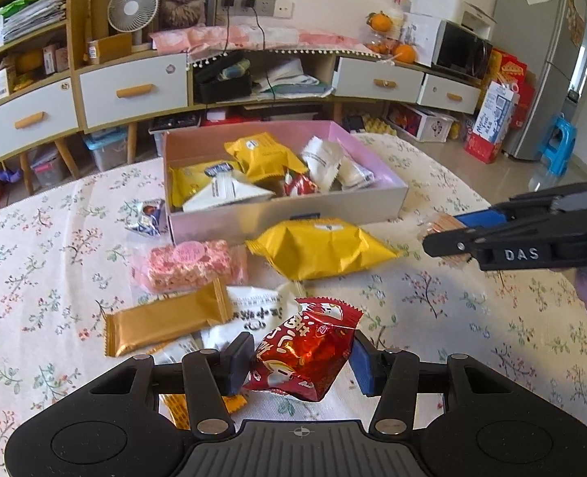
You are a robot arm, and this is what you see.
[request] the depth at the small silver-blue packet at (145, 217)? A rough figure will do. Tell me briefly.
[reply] 11in or so.
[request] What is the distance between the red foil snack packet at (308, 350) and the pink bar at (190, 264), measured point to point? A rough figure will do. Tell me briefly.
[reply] roughly 6in
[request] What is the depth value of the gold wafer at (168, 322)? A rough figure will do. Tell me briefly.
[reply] Estimated at 8in.
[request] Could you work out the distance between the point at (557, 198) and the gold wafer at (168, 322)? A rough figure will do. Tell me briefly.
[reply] roughly 12in
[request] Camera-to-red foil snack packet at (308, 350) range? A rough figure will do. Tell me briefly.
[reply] It's roughly 5in from the lens.
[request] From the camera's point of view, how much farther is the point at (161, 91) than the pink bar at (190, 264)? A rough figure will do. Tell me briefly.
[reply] Close to 25in.
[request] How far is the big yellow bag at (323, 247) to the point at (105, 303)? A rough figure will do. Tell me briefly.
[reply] Somewhere around 8in.
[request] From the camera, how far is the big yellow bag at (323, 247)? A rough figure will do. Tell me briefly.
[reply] Looks like 9in.
